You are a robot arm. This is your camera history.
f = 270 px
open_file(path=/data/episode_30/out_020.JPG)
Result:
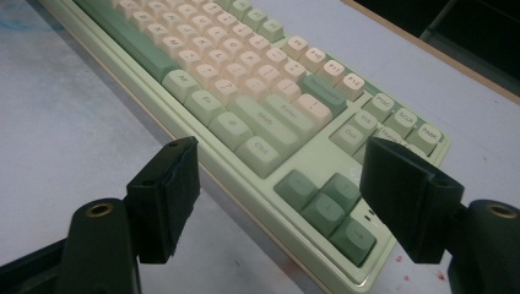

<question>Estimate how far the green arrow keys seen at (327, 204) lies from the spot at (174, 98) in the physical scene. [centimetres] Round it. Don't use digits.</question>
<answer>Eleven centimetres.</answer>
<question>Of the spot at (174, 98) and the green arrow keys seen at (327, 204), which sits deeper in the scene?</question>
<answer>The spot at (174, 98).</answer>
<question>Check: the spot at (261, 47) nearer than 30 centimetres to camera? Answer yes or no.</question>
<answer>Yes.</answer>
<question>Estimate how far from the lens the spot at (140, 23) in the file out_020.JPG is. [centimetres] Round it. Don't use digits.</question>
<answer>Twenty centimetres.</answer>
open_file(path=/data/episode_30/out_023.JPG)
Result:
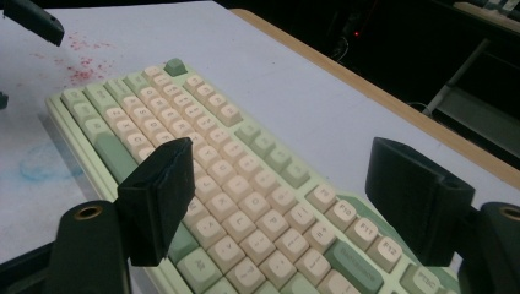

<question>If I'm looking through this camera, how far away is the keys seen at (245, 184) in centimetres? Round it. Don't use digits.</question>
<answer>Twenty centimetres.</answer>
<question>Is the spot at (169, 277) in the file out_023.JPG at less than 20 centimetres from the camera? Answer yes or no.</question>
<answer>Yes.</answer>
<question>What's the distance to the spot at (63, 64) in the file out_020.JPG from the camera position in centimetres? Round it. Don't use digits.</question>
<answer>Nineteen centimetres.</answer>
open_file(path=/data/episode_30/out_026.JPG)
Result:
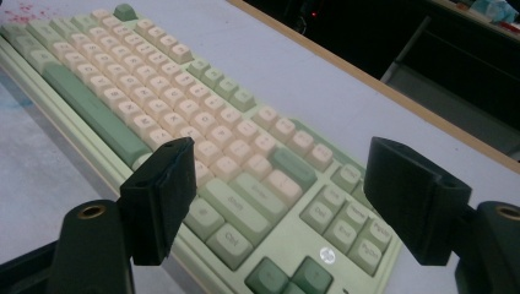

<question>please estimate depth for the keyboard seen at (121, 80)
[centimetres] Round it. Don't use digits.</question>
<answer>Twenty-two centimetres.</answer>
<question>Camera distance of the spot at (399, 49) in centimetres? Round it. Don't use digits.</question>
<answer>One hundred forty-seven centimetres.</answer>
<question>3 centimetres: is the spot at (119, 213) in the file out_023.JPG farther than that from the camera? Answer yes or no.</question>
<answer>Yes.</answer>
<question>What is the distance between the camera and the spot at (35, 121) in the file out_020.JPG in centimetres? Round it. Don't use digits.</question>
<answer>Sixteen centimetres.</answer>
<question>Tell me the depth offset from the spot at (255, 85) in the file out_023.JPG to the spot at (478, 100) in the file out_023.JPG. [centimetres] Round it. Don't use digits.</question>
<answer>Ninety-five centimetres.</answer>
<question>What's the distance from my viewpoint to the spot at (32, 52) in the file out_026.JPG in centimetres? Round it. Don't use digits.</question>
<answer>Twenty-one centimetres.</answer>
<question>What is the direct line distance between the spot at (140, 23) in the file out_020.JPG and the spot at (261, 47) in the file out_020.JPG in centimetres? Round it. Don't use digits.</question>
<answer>Nine centimetres.</answer>
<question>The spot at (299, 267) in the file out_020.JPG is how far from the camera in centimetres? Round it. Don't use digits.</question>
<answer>Fourteen centimetres.</answer>
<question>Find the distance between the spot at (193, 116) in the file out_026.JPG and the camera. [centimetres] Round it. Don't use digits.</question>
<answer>Twenty-two centimetres.</answer>
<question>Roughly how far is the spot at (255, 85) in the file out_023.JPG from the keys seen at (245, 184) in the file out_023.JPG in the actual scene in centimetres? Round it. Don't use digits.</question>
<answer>Twenty centimetres.</answer>
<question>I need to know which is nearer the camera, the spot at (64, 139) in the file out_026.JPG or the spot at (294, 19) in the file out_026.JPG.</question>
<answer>The spot at (64, 139) in the file out_026.JPG.</answer>
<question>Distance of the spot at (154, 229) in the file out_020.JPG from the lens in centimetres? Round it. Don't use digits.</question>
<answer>Seven centimetres.</answer>
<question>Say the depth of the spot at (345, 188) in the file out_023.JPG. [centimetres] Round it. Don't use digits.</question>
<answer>Twenty-seven centimetres.</answer>
